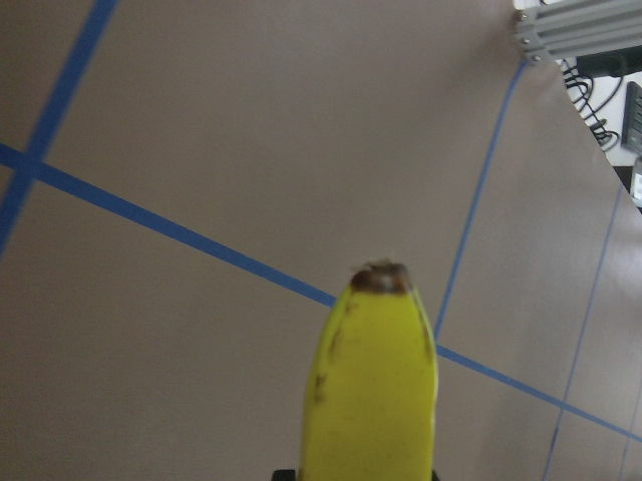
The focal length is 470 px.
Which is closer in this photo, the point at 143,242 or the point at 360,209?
the point at 143,242

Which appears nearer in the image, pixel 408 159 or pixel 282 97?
pixel 282 97

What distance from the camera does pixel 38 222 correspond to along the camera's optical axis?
0.821ft

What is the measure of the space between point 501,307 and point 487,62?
0.272m

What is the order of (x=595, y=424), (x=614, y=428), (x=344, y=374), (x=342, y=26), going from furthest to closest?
(x=614, y=428)
(x=595, y=424)
(x=342, y=26)
(x=344, y=374)

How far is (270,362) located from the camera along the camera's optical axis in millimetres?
352

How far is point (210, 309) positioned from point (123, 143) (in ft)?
0.392

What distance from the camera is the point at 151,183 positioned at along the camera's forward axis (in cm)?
28.5

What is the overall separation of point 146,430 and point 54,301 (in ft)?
0.338

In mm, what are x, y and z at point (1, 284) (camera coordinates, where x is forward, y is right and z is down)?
(243, -167, 22)

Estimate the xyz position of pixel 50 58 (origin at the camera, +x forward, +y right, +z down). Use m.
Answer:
(0.246, -0.144, -0.098)

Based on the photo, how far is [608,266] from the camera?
725 millimetres

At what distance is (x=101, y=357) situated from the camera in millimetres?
277

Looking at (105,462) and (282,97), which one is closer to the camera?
(105,462)

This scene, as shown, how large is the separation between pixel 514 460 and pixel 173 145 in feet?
1.881

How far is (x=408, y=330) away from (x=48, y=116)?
23.2cm

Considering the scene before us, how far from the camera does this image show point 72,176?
0.258m

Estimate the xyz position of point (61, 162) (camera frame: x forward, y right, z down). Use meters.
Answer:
(0.254, -0.142, -0.044)

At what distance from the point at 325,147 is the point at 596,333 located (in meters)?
0.596

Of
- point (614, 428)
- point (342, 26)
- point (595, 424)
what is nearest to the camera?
point (342, 26)

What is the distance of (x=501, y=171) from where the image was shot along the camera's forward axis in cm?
51.6

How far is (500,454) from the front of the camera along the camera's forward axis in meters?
0.575

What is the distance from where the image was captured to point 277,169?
13.35 inches
